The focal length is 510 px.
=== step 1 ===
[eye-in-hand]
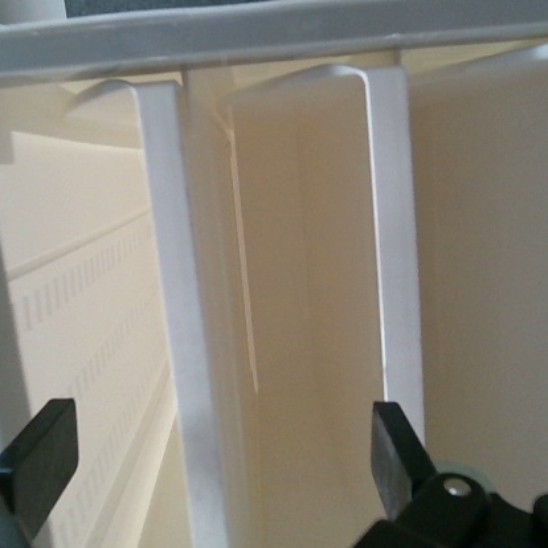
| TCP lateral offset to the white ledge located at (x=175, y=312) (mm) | 14 to the left |
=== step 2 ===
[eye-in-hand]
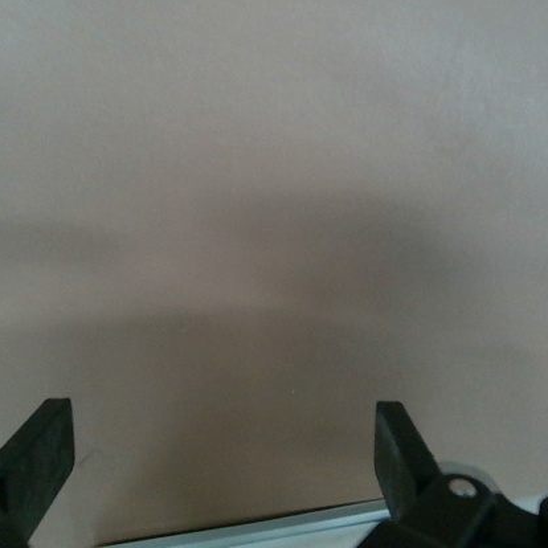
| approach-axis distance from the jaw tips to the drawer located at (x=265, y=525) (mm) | 229 |
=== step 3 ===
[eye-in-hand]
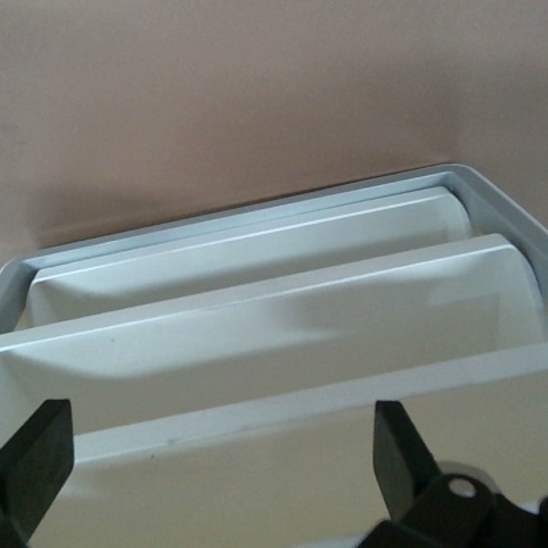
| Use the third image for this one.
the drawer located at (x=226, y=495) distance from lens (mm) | 201 |
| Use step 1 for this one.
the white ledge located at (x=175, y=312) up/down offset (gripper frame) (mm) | 40 up |
